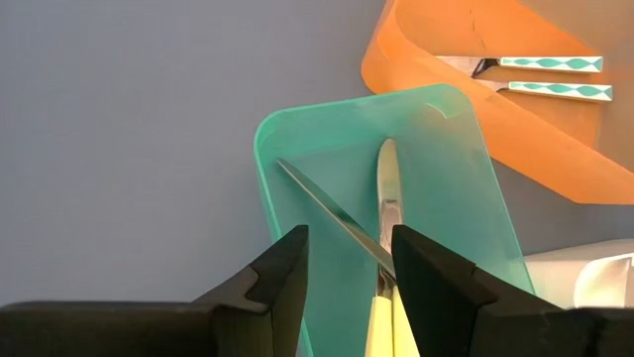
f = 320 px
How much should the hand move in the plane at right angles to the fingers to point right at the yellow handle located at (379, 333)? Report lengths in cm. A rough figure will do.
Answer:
right 2 cm; down 8 cm
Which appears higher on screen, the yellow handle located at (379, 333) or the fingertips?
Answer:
the fingertips
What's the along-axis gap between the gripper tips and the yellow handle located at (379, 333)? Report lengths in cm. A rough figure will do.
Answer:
3 cm
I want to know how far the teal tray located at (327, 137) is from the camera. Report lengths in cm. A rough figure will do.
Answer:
20 cm
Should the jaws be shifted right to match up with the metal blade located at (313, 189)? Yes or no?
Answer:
no
